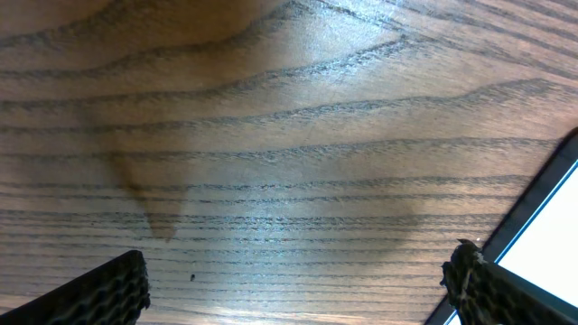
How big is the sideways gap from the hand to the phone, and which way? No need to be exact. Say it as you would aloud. right ten centimetres
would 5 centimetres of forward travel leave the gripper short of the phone no
